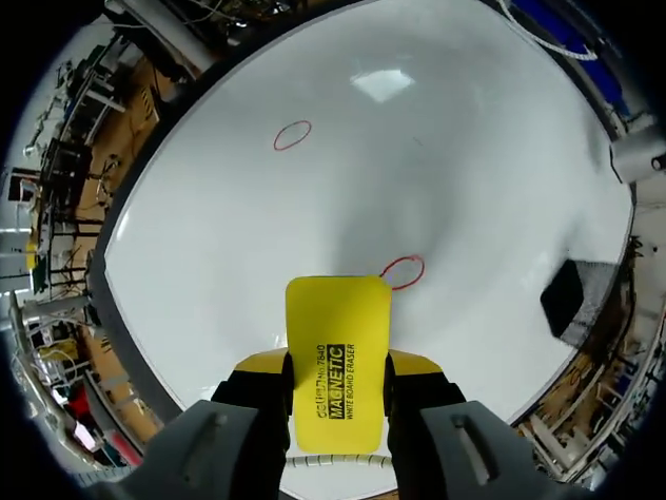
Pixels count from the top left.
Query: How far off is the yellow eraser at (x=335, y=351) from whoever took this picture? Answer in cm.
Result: About 8.6 centimetres.
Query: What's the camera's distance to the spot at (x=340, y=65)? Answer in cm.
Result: About 17.6 centimetres.
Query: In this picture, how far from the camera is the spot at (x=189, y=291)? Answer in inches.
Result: About 7.9 inches.
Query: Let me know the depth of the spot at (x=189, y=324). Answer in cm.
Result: About 20.3 centimetres.
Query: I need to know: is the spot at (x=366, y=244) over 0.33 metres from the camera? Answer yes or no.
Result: No.
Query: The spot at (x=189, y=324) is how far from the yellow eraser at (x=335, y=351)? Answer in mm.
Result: About 205 millimetres.
